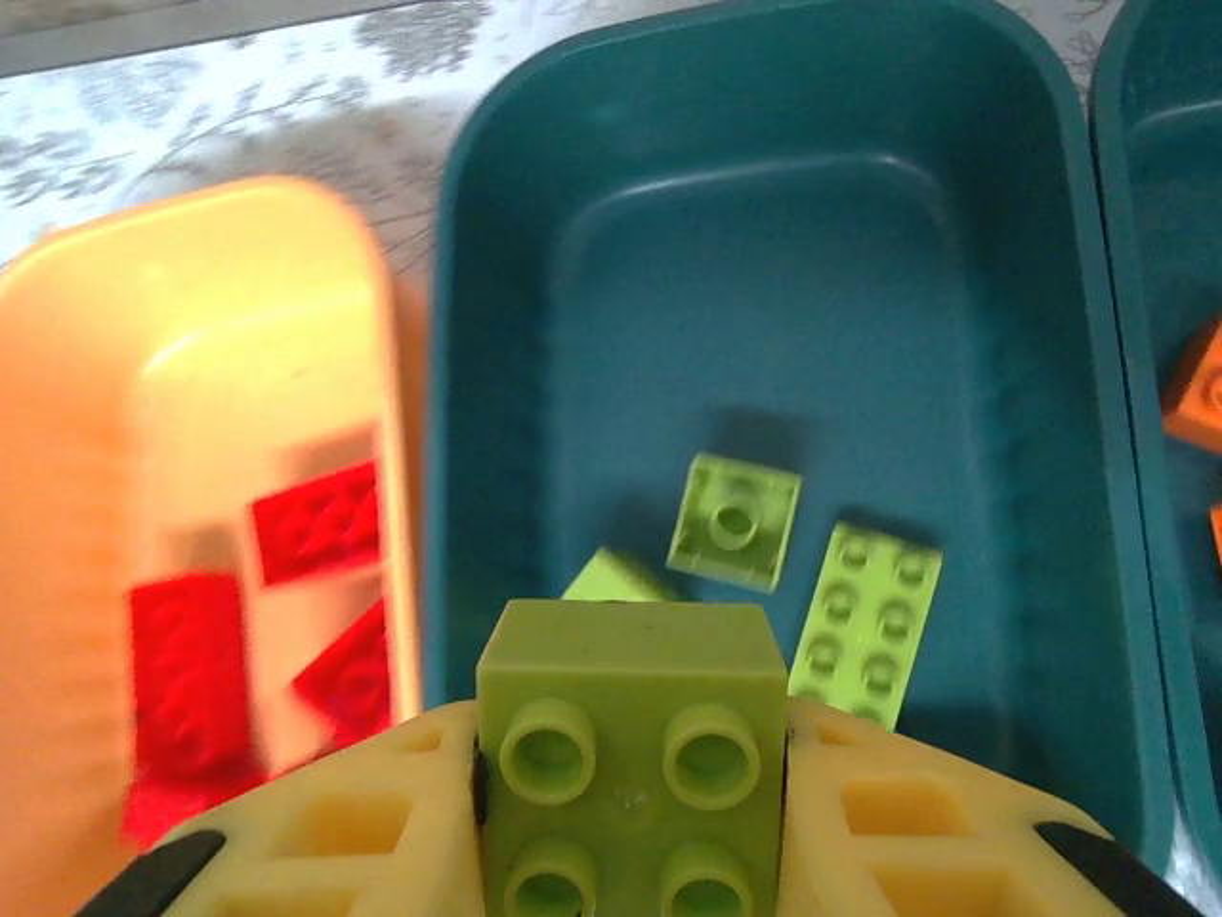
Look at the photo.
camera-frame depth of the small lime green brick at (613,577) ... 8.4 inches.
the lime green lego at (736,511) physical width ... 1.2 inches.
